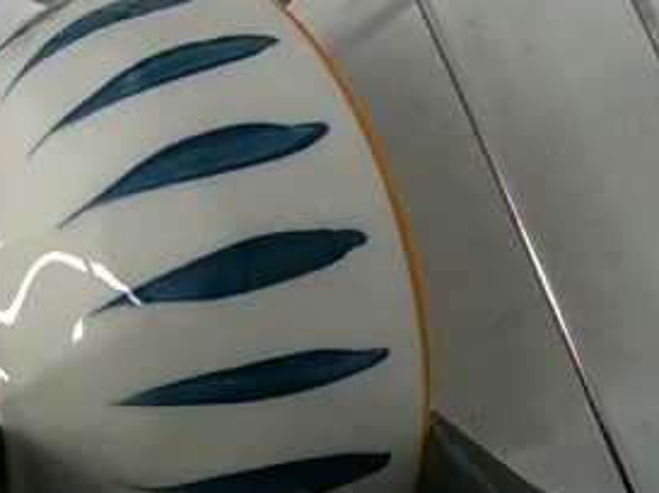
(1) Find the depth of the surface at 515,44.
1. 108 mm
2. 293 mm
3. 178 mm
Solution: 3
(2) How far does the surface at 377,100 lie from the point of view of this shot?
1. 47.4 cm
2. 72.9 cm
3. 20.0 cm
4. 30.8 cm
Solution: 3
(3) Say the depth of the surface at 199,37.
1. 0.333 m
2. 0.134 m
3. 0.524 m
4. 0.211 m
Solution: 2
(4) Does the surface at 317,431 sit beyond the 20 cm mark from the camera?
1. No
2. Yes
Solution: 1
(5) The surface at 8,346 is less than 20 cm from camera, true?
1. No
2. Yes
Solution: 2
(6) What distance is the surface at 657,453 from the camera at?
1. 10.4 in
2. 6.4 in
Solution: 2
